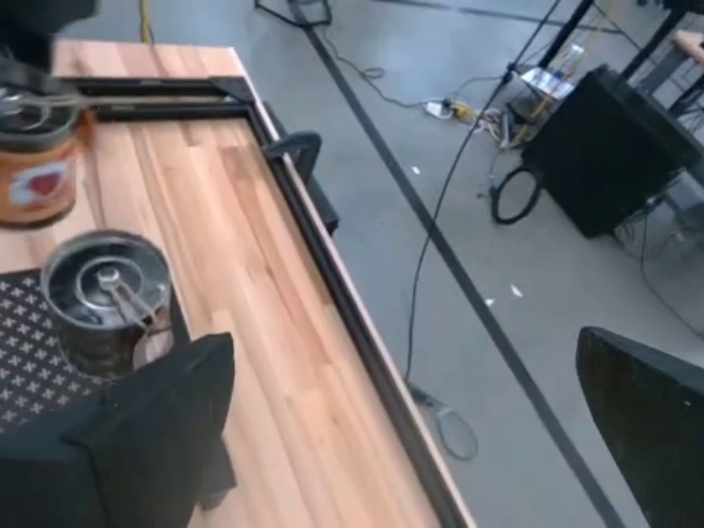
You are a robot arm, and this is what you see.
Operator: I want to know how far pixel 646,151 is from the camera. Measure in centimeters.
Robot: Along the camera's viewing axis, pixel 646,151 is 211.0 cm out.
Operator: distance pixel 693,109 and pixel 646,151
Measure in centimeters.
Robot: The actual distance between pixel 693,109 and pixel 646,151 is close to 115.3 cm.
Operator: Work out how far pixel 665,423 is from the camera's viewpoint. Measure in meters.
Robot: Pixel 665,423 is at a depth of 0.078 m.
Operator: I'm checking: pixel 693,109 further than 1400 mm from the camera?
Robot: Yes
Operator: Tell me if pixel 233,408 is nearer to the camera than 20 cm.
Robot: No
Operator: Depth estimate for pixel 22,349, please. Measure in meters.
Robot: From the viewpoint of this photo, pixel 22,349 is 0.354 m away.
